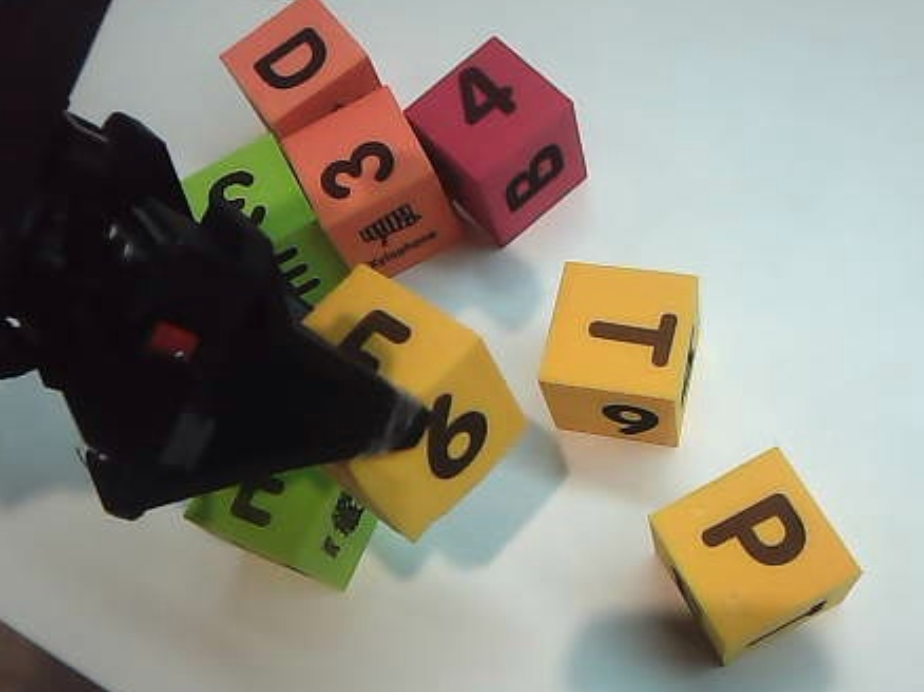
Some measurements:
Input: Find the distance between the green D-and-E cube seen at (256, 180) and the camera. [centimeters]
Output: Roughly 39.8 cm.
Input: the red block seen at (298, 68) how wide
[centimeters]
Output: Around 5.1 cm, I'd say.
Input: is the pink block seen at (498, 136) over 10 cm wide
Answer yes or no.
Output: no
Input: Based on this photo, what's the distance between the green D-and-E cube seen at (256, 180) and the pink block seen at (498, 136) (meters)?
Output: Around 0.103 m.
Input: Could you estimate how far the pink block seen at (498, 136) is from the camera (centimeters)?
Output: The camera is 38.3 cm from the pink block seen at (498, 136).
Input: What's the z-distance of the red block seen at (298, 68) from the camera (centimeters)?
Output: I'd say 41.3 cm.
